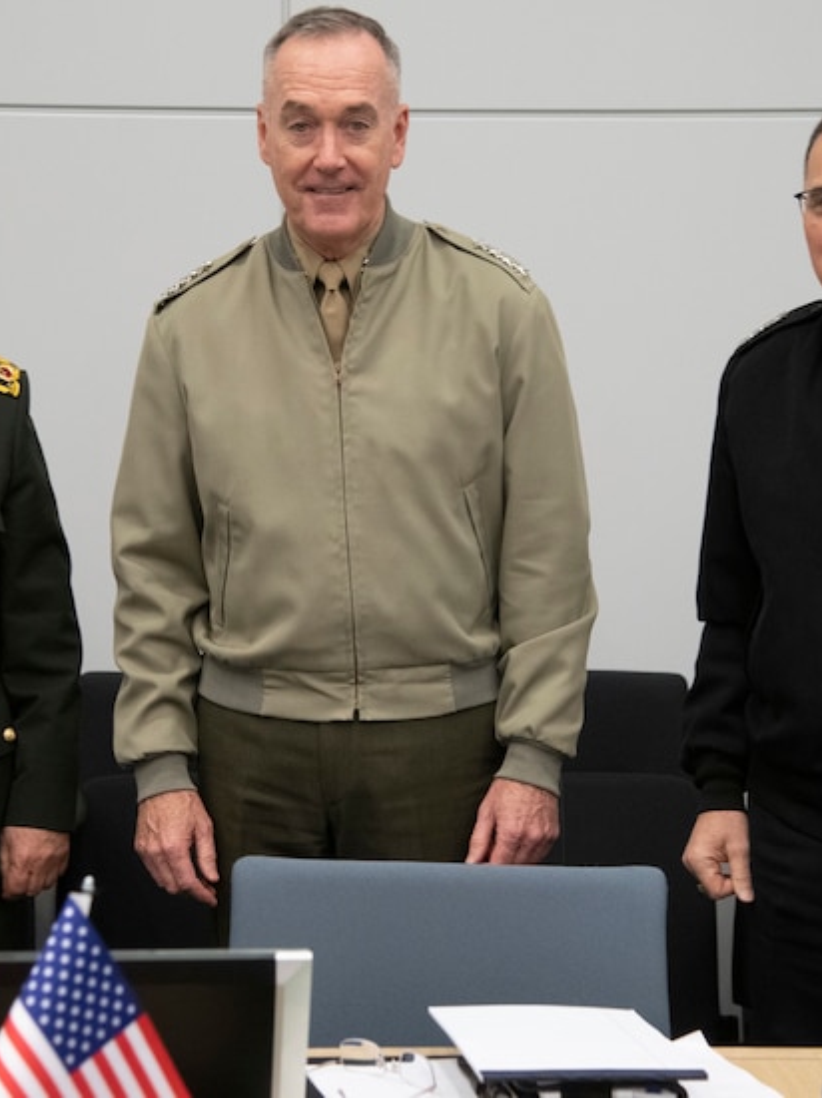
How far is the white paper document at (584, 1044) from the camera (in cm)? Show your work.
Edges: (429, 1009), (706, 1075)
Physical size ≈ 28.8 cm
Size in pixels = √((706 − 429)² + (1075 − 1009)²) = 285 px
Focal length ≈ 1810 px
Distance = focal length × physical size / size in pixels = 1810 × 28.8 / 285 = 182.9 cm
